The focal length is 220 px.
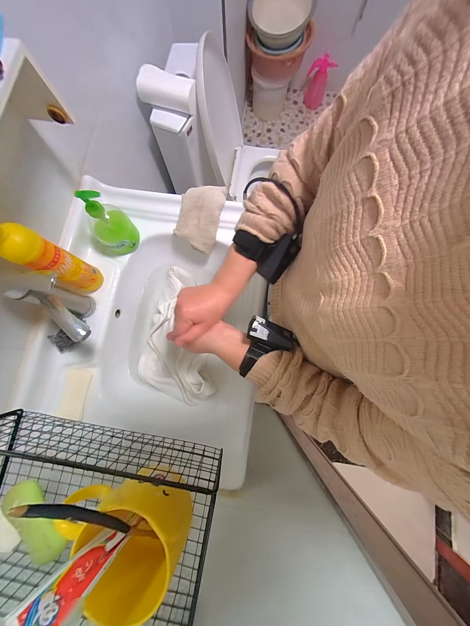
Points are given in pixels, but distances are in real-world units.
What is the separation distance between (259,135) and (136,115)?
1.23m

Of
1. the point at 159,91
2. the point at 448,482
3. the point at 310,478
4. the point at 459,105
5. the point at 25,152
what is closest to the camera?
the point at 459,105

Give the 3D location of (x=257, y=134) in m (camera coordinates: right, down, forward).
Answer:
(0.164, -1.305, 1.578)

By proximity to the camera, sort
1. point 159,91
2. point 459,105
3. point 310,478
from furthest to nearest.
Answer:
point 159,91, point 310,478, point 459,105

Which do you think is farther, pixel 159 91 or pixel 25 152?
pixel 159 91

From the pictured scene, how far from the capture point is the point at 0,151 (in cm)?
35.9

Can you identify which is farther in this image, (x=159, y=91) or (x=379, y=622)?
(x=159, y=91)

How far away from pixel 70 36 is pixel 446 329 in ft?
2.81

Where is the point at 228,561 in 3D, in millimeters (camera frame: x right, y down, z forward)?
(-8, 324, 282)

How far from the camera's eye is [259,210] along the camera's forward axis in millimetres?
308

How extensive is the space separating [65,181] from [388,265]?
62.8cm

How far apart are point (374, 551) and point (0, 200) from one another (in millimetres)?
853

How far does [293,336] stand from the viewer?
1.108 feet

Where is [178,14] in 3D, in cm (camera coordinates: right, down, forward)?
(-20.4, -107.5, 77.7)

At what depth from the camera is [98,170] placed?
0.72m

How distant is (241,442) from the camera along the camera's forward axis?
0.44m

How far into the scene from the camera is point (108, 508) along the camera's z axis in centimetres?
17.9

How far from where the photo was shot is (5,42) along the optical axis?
0.27m

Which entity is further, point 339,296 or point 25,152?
point 25,152

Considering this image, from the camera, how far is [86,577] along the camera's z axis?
17.1 cm

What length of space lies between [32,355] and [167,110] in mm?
775

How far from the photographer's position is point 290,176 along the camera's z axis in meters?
0.28

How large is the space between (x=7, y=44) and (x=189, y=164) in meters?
0.59
